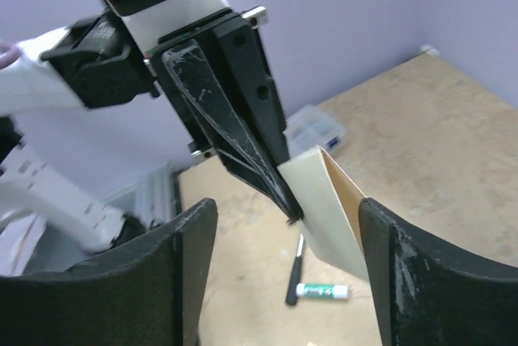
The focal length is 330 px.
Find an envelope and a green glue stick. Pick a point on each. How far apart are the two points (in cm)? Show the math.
Envelope: pixel (328, 194), depth ≈ 18.1 cm
Green glue stick: pixel (308, 289), depth ≈ 51.4 cm
Gap across the image ≈ 17.5 cm
Depth gap = 51.4 - 18.1 = 33.3 cm
Total distance = √(gap across the image² + depth gap²) = √(17.5² + 33.3²) = 37.6 cm
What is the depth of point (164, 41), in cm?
19.2
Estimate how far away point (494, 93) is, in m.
0.666
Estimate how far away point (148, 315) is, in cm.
9.7
